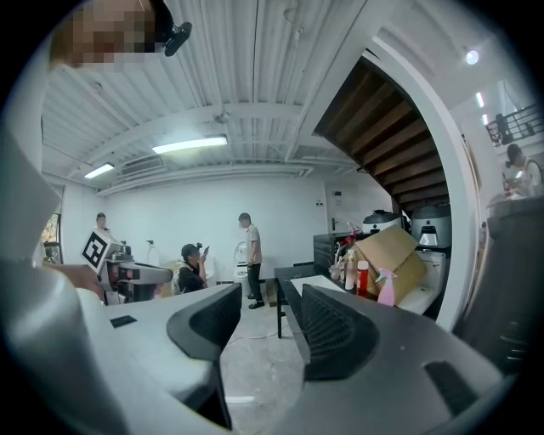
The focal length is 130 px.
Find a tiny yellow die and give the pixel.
Can't see any tiny yellow die.
How far into the scene is the red bottle at (364, 279), counting from the camera?
0.58 m.
From where this photo was taken, how far away is the surface at (294, 257)?
3.05 m.
